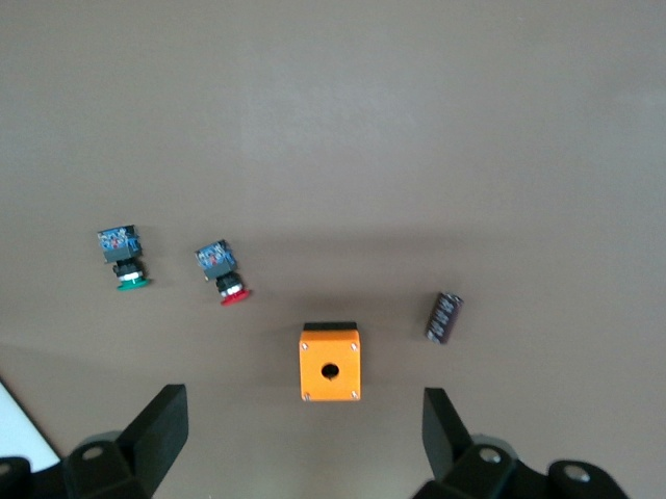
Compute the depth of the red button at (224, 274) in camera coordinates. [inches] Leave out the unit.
19.6
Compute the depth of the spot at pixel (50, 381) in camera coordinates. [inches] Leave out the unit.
21.8
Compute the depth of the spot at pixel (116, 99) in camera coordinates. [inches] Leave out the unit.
18.8
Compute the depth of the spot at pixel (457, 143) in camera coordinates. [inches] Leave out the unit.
19.2
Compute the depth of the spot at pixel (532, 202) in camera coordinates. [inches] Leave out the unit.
19.8
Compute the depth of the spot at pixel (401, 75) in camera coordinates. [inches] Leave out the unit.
18.6
